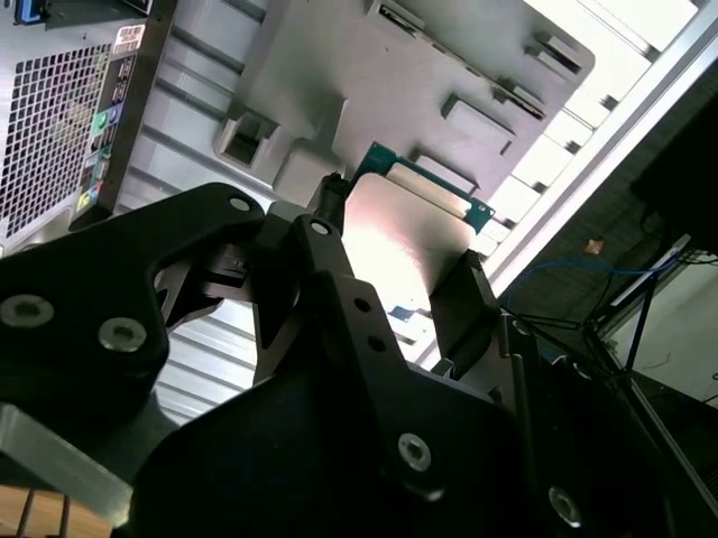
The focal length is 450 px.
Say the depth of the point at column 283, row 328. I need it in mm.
The depth is 102 mm.
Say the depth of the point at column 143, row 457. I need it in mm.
The depth is 62 mm.
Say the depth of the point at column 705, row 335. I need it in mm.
The depth is 1329 mm.
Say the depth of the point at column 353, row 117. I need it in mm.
The depth is 336 mm.
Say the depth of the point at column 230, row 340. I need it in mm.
The depth is 457 mm.
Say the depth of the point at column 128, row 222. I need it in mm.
The depth is 88 mm.
